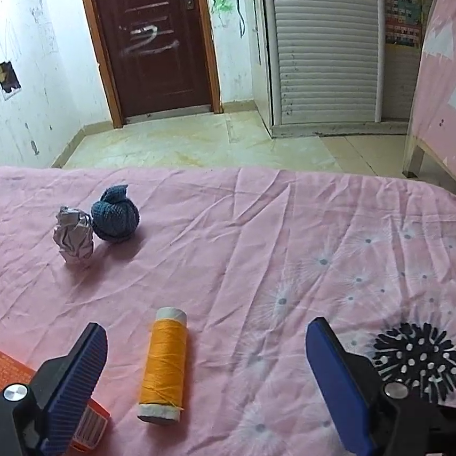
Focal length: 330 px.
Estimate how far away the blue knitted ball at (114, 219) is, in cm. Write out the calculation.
Real size: about 3.6 cm
Endpoints: (103, 193), (124, 240)
Size in pixels = sqrt((124 - 103)^2 + (240 - 193)^2) = 51 px
Depth = focal length * real size / size in pixels = 330 * 3.6 / 51 = 23.3 cm
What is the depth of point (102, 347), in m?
0.11
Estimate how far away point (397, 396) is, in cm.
6.7
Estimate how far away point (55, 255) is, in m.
0.23
